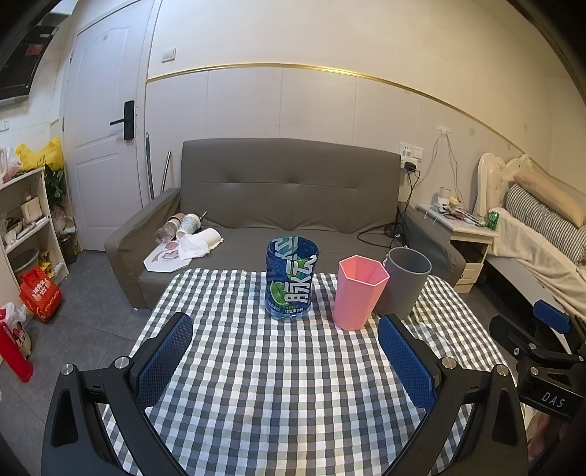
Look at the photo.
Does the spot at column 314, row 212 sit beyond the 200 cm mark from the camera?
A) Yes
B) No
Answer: B
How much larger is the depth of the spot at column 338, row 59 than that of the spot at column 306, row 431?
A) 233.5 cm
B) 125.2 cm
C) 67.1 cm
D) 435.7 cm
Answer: C
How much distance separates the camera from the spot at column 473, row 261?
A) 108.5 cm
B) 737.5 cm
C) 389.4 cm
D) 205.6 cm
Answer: A
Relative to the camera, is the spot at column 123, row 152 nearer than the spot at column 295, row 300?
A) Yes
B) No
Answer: B
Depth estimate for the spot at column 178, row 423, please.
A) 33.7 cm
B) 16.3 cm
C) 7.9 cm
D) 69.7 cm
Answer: B
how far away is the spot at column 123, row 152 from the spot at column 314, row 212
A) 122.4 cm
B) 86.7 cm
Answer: A
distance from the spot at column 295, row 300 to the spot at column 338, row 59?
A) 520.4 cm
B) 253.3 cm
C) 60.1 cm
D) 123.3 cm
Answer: D
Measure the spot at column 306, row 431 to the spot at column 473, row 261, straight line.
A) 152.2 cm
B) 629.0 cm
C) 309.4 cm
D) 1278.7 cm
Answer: A
